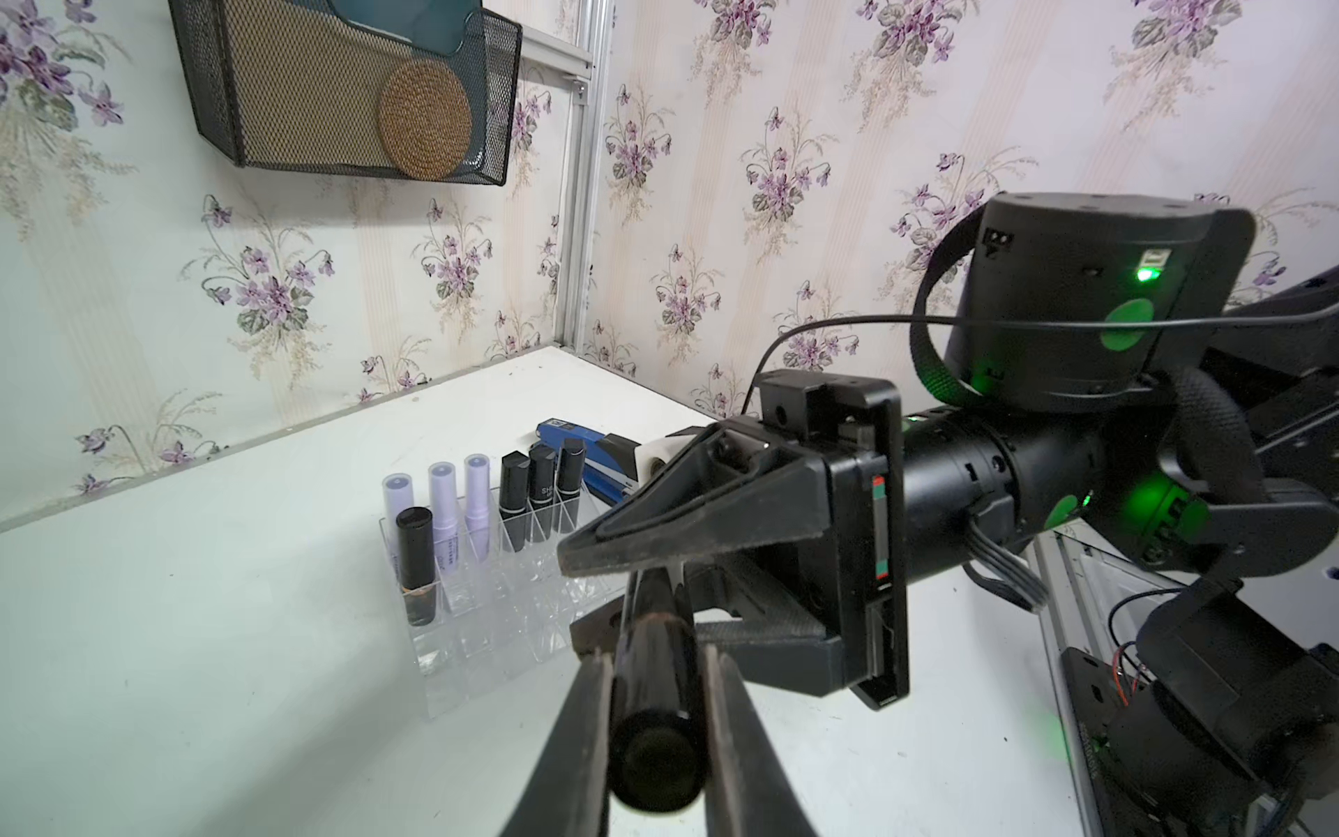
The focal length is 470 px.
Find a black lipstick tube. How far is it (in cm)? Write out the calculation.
Position in the image: (513, 489)
Edges: (511, 551), (515, 451)
Size in the image = √((515 − 511)² + (551 − 451)²) = 100 px
True size ≈ 7.5 cm
Distance from the camera = focal length × true size / size in the image = 470 × 7.5 / 100 = 35.2 cm
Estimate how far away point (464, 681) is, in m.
0.303
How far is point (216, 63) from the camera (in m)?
0.317
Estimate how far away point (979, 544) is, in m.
0.155
